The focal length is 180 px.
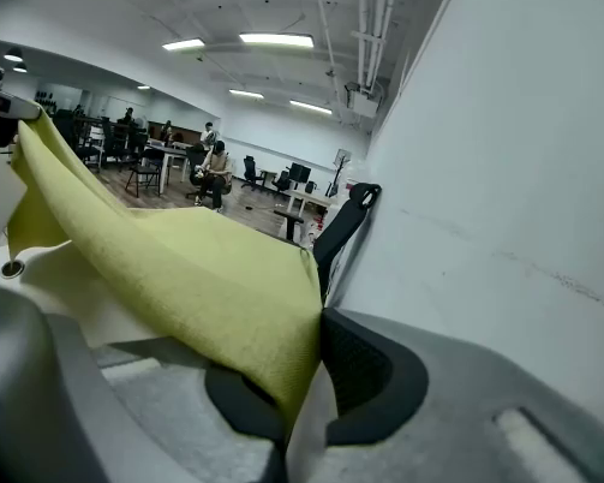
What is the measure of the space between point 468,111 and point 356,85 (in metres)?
3.647

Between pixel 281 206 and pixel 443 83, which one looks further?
pixel 281 206

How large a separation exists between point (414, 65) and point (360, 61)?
4.045 feet

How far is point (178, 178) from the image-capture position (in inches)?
165.87

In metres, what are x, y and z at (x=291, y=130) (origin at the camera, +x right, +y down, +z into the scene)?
(-0.420, -3.499, 5.126)

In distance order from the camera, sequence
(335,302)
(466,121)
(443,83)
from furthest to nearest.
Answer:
(335,302) → (443,83) → (466,121)

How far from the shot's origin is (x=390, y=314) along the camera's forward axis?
0.355 metres

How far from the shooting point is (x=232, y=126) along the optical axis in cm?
546.0

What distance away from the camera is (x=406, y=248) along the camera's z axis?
395mm

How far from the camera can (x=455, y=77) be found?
0.885ft

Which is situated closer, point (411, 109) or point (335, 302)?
point (411, 109)

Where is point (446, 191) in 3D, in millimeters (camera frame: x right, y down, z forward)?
(278, -91, 276)

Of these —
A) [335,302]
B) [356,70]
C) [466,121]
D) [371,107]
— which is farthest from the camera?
[371,107]

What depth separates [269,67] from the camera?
11.255 feet

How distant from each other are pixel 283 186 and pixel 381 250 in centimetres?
556.0

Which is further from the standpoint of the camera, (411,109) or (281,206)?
(281,206)

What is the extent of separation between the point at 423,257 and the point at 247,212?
359.0 centimetres

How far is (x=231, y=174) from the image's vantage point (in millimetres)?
3295

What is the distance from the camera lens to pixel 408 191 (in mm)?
492

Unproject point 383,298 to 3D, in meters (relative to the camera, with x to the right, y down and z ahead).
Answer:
(0.203, 0.150, 0.427)

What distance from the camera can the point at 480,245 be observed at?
16.1 cm

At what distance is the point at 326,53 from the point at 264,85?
8.659ft

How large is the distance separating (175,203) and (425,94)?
3.460 metres
